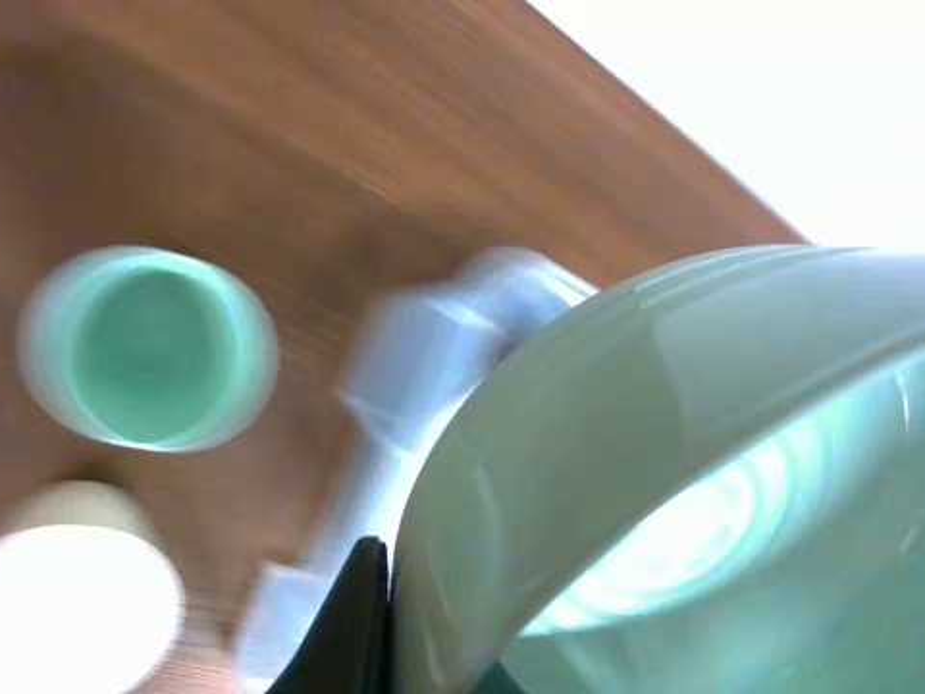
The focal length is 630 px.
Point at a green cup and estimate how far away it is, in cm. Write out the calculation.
Location: (145, 326)
Edge pixels: (21, 323), (274, 374)
Size in the image = √((274 − 21)² + (374 − 323)²) = 258 px
Physical size ≈ 12.2 cm
Distance = focal length × physical size / size in the image = 630 × 12.2 / 258 = 29.8 cm
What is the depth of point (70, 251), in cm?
29.4
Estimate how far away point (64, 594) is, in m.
0.24
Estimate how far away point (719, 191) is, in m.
0.45
